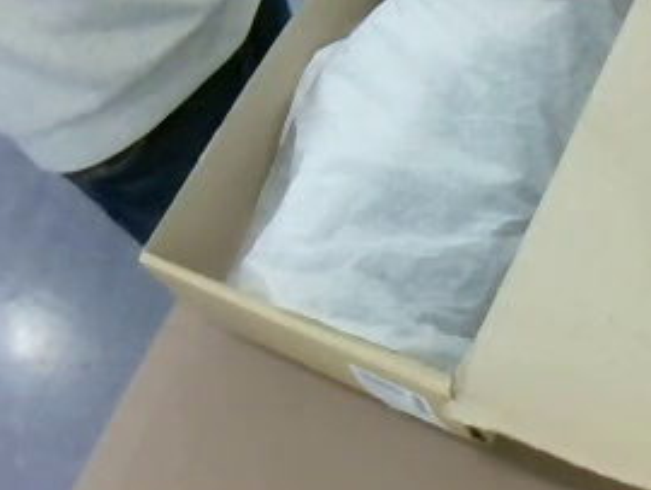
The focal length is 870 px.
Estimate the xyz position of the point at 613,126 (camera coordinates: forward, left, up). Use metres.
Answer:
(0.466, -0.159, 0.067)

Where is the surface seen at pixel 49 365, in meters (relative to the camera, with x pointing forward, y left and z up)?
(1.885, 0.622, -0.263)

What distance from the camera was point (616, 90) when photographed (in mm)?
474

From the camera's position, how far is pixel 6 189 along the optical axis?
2165 mm

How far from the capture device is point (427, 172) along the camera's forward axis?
0.530 meters

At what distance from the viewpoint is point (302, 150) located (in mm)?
551

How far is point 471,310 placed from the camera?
0.507 m

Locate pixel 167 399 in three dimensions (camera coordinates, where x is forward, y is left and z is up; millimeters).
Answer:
(615, 115, -109)

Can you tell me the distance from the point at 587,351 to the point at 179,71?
0.517 m

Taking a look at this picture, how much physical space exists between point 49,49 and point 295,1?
1.304 m

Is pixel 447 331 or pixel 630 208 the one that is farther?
pixel 447 331

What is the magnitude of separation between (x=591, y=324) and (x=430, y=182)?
0.148m

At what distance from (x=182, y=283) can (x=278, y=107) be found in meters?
0.148

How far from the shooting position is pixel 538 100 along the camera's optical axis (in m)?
0.532

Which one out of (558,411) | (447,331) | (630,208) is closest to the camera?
(558,411)

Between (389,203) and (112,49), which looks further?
(112,49)

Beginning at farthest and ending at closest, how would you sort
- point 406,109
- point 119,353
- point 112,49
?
point 119,353, point 112,49, point 406,109

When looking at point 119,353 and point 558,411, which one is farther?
point 119,353

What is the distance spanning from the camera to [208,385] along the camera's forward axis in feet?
2.000

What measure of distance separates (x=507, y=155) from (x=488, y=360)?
14.4 cm

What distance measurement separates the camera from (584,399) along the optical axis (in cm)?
41.2

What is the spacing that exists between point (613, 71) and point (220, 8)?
44.1 centimetres

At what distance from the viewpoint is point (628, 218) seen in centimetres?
44.2
